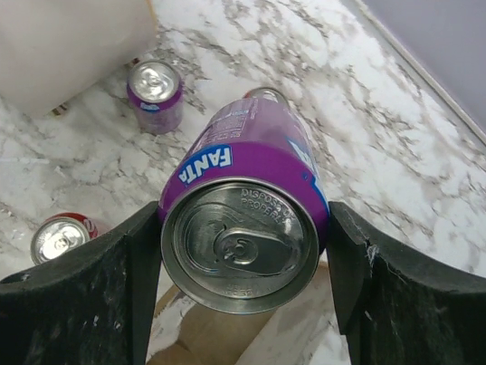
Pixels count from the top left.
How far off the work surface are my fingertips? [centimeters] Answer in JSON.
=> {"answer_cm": 35.9}
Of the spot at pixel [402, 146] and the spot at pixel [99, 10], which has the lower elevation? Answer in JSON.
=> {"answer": "spot at pixel [402, 146]"}
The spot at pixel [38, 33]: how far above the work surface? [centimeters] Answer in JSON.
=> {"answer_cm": 19.4}
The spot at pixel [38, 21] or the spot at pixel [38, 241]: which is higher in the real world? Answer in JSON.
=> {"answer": "spot at pixel [38, 21]"}
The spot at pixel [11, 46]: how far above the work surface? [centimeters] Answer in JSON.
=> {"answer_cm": 19.5}
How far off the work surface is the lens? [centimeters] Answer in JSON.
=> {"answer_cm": 50.6}
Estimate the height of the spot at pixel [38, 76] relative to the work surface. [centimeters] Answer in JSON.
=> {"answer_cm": 16.0}
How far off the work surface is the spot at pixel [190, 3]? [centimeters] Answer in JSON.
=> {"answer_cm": 0.0}
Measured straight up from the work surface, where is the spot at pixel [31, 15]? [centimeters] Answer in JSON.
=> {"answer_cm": 20.7}
